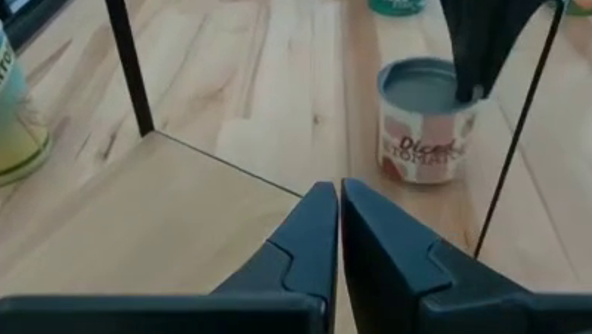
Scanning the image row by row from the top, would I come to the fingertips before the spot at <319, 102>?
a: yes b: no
b
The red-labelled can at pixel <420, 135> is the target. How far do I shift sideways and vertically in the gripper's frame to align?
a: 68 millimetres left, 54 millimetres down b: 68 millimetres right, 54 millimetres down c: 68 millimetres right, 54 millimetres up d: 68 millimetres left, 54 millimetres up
b
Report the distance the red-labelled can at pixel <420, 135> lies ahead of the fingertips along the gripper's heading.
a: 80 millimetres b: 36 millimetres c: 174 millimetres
c
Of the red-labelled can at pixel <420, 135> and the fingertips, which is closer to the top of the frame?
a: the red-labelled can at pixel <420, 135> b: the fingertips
a
